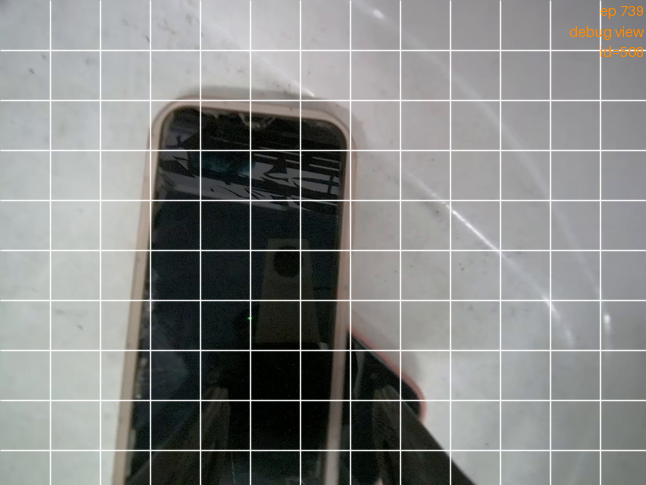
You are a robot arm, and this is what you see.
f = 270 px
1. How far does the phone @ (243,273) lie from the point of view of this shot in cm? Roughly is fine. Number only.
11
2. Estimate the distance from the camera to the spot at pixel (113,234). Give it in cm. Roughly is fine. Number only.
11
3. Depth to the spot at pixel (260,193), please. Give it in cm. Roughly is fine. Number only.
11
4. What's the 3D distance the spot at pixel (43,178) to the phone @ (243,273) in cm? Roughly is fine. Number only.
9
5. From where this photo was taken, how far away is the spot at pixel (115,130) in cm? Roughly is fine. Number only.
11
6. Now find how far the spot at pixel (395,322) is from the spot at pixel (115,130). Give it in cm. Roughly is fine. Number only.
14
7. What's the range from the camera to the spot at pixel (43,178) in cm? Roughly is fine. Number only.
10
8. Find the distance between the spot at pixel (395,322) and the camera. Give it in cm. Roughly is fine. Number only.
12
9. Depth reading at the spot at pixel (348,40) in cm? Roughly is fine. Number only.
12
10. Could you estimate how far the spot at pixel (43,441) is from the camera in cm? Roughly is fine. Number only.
10
